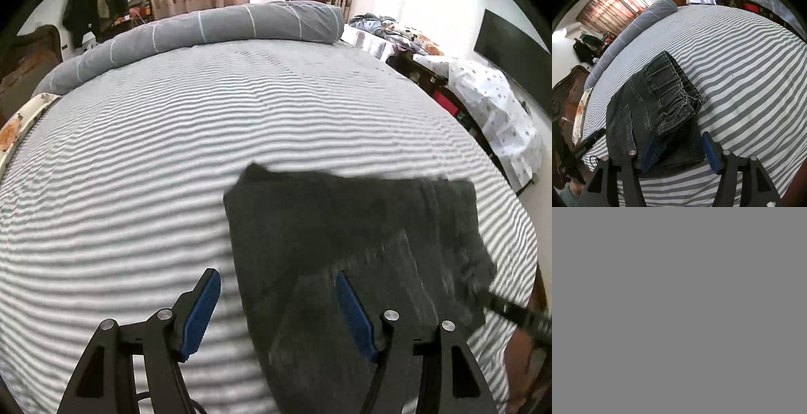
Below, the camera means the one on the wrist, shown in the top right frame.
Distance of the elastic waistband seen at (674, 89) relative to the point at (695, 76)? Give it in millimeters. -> 63mm
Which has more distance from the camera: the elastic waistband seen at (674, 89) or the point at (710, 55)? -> the point at (710, 55)
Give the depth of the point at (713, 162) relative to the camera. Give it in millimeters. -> 71mm
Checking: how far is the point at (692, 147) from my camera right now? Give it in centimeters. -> 12.4cm
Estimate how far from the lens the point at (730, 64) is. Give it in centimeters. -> 14.7cm
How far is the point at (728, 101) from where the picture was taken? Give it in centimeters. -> 13.0cm
